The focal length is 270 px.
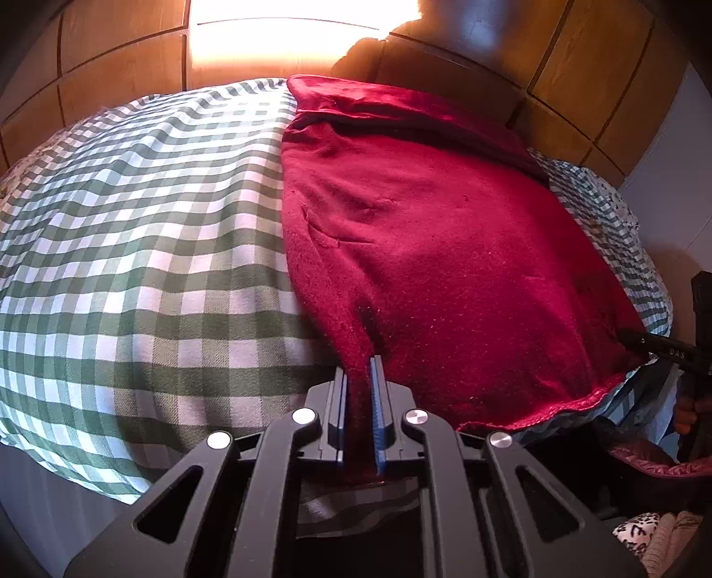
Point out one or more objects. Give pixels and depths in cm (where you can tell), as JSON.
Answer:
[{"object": "red garment", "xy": [423, 231], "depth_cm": 18.3}, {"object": "bed", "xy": [133, 231], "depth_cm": 14.7}, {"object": "wooden headboard", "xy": [578, 71]}]

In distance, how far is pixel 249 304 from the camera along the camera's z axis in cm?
13.7

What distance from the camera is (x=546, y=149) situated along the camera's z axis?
583mm

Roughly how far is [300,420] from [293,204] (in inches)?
5.58

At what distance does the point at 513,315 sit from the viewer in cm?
15.5

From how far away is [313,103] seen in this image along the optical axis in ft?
0.88

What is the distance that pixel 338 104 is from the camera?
10.80 inches

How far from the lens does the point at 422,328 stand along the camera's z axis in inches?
5.47

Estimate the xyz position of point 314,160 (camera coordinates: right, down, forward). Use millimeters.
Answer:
(-35, -121, 220)

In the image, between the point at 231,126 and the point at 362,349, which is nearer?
the point at 362,349

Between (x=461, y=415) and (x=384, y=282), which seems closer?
(x=461, y=415)

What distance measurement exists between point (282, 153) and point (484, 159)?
10.41 inches

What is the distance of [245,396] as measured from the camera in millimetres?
114

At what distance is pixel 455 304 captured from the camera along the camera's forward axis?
150mm

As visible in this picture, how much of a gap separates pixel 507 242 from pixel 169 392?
0.812ft

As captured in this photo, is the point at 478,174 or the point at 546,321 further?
the point at 478,174

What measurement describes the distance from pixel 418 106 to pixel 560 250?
0.872 feet

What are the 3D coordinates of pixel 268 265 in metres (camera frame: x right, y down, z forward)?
(-0.049, -0.018, 0.153)
